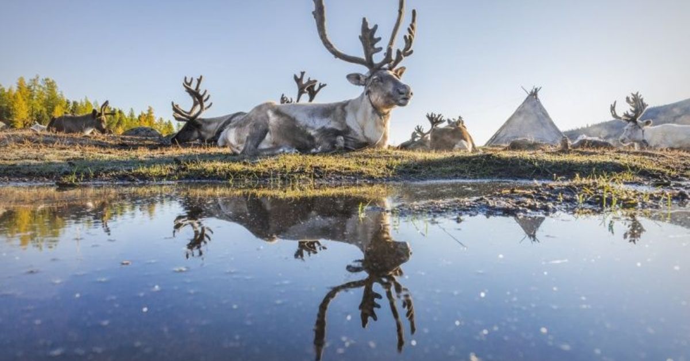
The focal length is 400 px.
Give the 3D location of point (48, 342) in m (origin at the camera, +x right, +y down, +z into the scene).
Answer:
(-0.80, 0.44, 1.10)

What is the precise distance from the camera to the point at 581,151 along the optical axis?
11.7 meters

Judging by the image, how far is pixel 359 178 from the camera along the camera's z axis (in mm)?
6695

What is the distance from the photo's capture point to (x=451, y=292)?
4.90 feet

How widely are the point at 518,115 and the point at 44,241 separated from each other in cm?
3197

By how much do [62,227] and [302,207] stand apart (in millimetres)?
1795

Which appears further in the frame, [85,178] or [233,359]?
[85,178]

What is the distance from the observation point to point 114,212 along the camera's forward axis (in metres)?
3.38

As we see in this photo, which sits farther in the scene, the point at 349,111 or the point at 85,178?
the point at 349,111

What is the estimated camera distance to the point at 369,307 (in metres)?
1.35

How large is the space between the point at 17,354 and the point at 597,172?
26.0ft

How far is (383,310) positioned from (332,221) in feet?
5.52

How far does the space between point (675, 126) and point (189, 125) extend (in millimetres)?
26726

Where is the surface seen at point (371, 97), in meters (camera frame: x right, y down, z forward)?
(0.58, -1.84, 8.96)

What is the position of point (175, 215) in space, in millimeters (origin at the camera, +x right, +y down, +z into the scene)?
(-1368, 280, 3252)

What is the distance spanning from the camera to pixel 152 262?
1890 millimetres

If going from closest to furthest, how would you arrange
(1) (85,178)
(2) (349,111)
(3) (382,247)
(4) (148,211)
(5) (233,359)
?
(5) (233,359) < (3) (382,247) < (4) (148,211) < (1) (85,178) < (2) (349,111)

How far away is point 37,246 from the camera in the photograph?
2.15 metres

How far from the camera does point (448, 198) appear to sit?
423 cm

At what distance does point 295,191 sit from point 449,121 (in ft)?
72.4

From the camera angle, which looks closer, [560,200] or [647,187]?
[560,200]

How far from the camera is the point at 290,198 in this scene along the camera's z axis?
14.4 feet

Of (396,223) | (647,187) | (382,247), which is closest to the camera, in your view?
(382,247)
